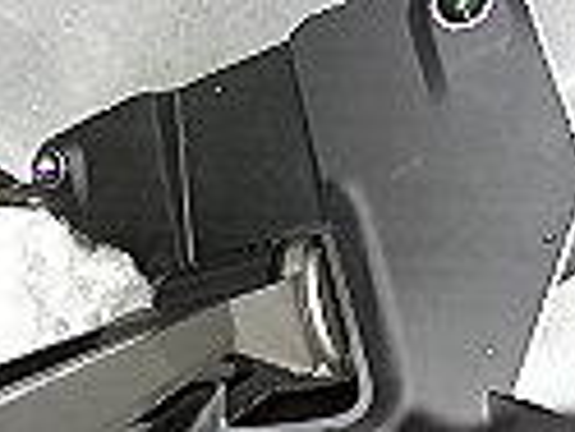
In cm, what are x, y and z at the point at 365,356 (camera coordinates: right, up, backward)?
(6.8, -12.3, -36.2)

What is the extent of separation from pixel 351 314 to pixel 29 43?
39.80 inches

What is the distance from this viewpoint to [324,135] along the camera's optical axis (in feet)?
1.395

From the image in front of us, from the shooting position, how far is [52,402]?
0.523 feet

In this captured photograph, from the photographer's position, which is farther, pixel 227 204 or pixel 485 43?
pixel 227 204

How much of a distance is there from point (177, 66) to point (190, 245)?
1.526 feet

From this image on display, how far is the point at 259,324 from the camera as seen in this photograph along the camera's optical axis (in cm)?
25.7

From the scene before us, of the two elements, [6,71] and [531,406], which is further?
[6,71]

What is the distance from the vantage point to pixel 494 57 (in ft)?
1.212

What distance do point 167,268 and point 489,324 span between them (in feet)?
1.190

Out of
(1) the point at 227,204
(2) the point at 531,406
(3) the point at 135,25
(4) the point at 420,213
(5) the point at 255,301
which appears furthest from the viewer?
(3) the point at 135,25

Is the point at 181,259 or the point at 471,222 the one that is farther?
the point at 181,259

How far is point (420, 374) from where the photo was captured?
0.360 meters

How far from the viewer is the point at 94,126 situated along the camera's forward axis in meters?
0.571

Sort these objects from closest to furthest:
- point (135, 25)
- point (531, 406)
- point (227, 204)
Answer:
point (531, 406), point (227, 204), point (135, 25)

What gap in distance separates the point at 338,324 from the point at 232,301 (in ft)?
0.426

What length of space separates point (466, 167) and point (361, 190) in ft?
0.318

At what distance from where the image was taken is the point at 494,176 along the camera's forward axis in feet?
1.160

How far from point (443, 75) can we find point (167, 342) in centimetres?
33.6

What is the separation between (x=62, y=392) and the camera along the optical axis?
0.534 ft

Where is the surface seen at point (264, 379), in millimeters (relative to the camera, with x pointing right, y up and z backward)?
(-16, -117, -297)

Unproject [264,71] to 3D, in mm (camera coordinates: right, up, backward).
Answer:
(-28, 177, -508)

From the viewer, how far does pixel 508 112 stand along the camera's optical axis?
1.192 feet
